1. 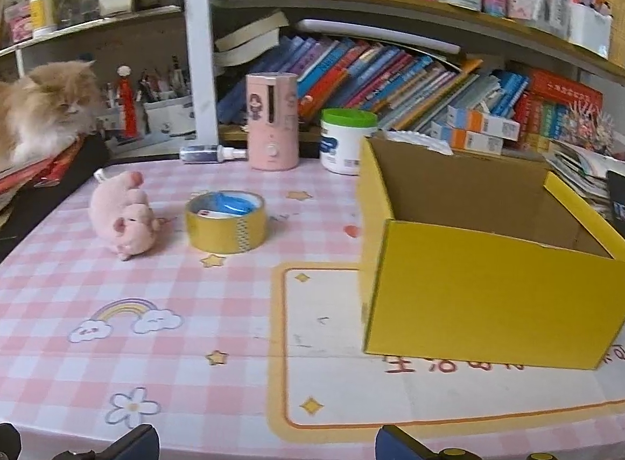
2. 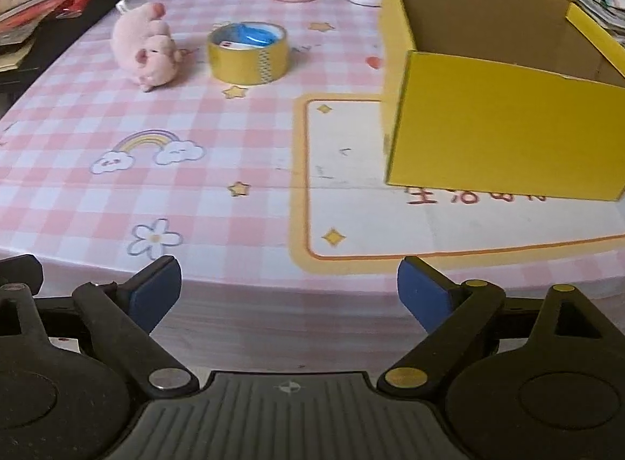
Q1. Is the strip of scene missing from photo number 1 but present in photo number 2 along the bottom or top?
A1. Bottom.

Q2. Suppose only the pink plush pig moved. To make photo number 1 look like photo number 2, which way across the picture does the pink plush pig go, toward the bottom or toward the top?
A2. Toward the top.

